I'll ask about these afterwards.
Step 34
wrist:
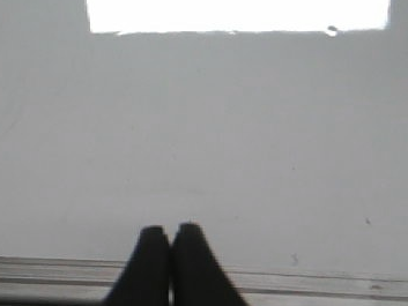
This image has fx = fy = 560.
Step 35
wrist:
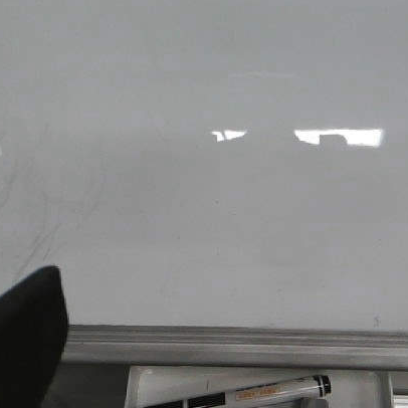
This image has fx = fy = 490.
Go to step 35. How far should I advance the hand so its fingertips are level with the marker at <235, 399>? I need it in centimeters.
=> 19.0 cm
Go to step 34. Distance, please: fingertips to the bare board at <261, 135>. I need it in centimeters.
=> 16.6 cm
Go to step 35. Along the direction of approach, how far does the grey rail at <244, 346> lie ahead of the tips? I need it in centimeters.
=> 10.5 cm
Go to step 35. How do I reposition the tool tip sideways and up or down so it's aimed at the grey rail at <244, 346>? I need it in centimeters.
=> left: 0.1 cm, down: 10.4 cm
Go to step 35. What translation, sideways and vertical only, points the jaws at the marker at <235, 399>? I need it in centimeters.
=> left: 0.7 cm, down: 22.7 cm
